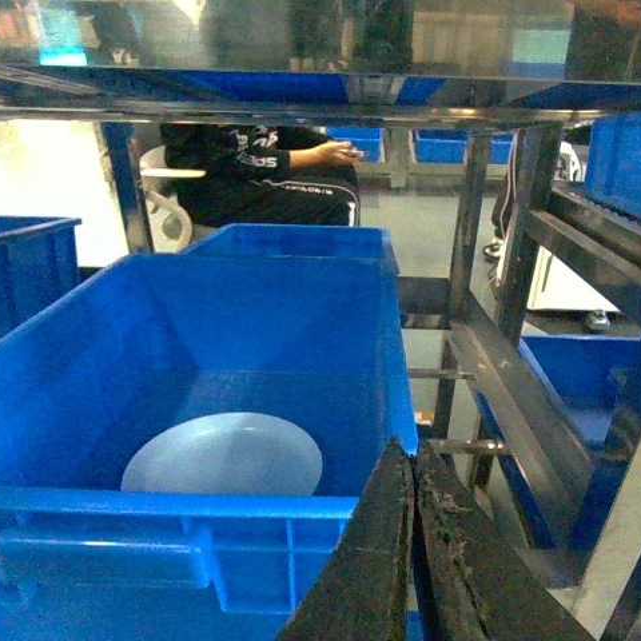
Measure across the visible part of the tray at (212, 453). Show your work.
True size ≈ 18.1 cm
Edge pixels: (138, 452), (321, 455)
Size in the image = sqrt((321 - 138)^2 + (455 - 452)^2) = 183 px
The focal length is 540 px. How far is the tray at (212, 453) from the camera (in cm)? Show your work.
Distance = focal length * true size / size in the image = 540 * 18.1 / 183 = 53.4 cm
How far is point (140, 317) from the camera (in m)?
0.661
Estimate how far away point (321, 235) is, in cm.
107.9
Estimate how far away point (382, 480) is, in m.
0.085
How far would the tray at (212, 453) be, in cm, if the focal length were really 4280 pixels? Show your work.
Distance = focal length * true size / size in the image = 4280 * 18.1 / 183 = 423.3 cm
